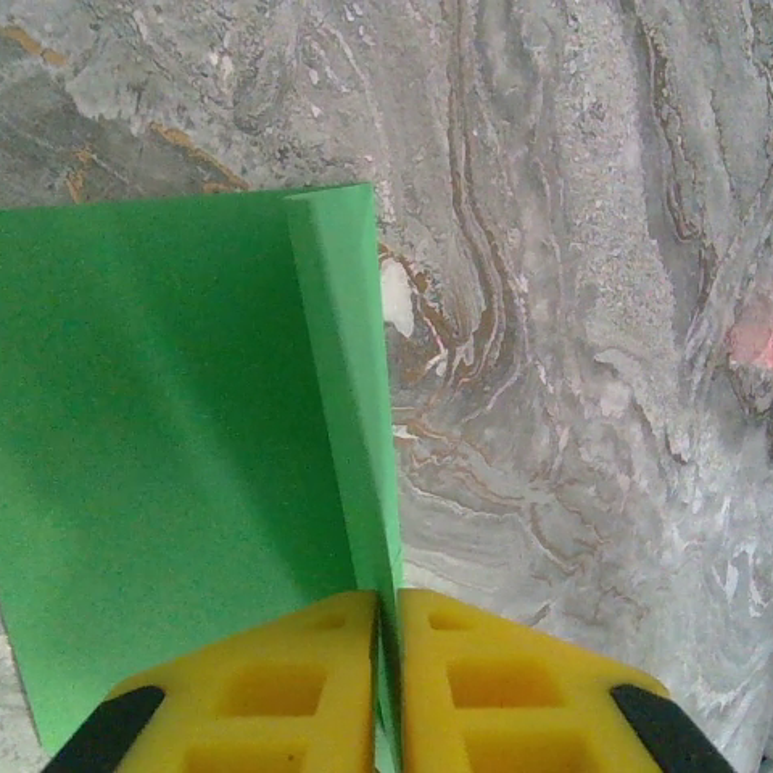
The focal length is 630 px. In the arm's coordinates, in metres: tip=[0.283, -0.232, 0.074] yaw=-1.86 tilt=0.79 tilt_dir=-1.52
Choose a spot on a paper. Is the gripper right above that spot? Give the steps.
Paper: at (144, 435)
Going straight down, the gripper lands at: (249, 544)
Error right in the image ≈ -0.015 m
Error up in the image ≈ 0.023 m
Image right, in the arm's axes = (cos(yaw), sin(yaw)) = (cos(-1.86), sin(-1.86)) = (-0.285, -0.958)
Image up, in the arm's axes = (-sin(yaw), cos(yaw)) = (0.958, -0.285)
Move = error right × image right + error up × image up = -0.015 × (-0.285, -0.958) + 0.023 × (0.958, -0.285) = (0.026, 0.008) m
New position = tip + move = (0.283, -0.232) + (0.026, 0.008) = (0.309, -0.224) m
Length of the move = √(0.026² + 0.008²) = 0.027 m
Lined up (within 0.02 m)? 0.027 ≥ 0.02, so no
